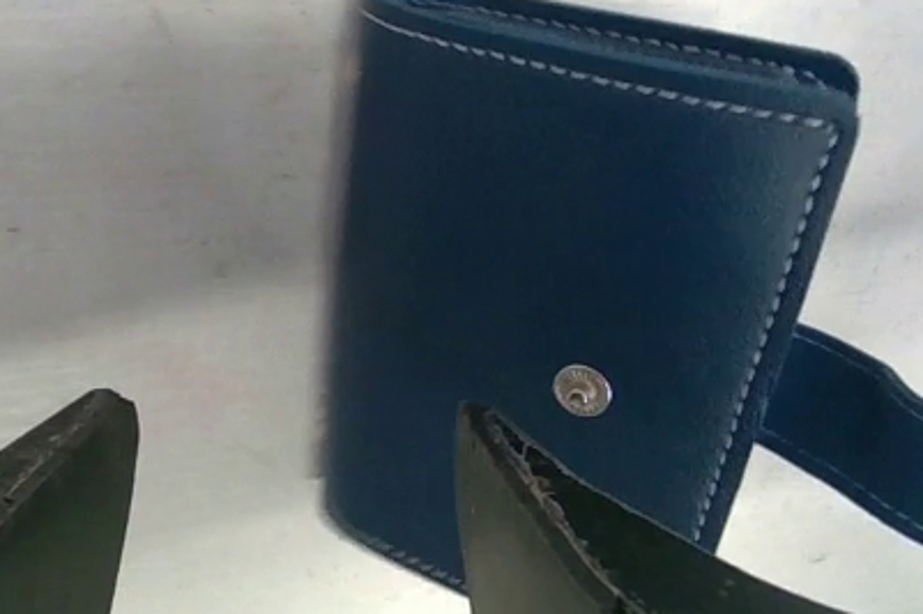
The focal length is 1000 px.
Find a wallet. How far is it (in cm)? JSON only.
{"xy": [604, 152], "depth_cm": 14.4}
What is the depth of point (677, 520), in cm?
15.9
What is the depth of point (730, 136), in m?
0.13
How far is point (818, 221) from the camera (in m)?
0.13
